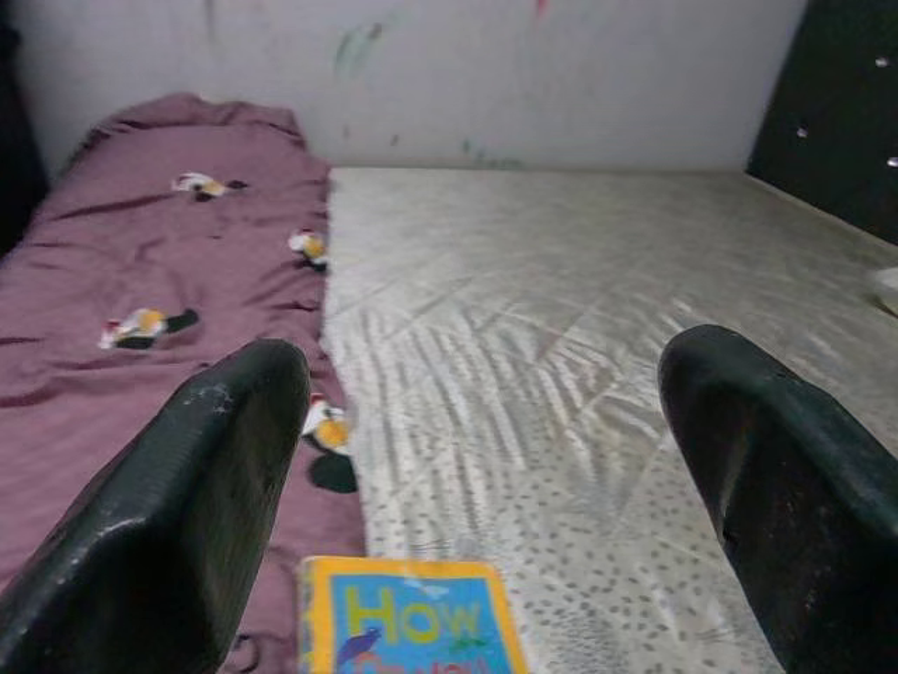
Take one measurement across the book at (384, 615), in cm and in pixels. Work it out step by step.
Real span: about 16.4 cm
Edge pixels: (300, 615), (512, 615)
Span in the image = 512 - 300 = 212 px
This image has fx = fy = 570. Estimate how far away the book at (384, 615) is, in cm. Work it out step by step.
Distance from the camera = focal length * real span / span in the image = 570 * 16.4 / 212 = 44.1 cm
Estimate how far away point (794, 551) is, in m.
0.068
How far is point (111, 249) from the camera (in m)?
0.868
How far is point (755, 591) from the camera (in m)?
0.076
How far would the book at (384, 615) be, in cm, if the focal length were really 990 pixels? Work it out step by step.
Distance from the camera = focal length * real span / span in the image = 990 * 16.4 / 212 = 76.6 cm
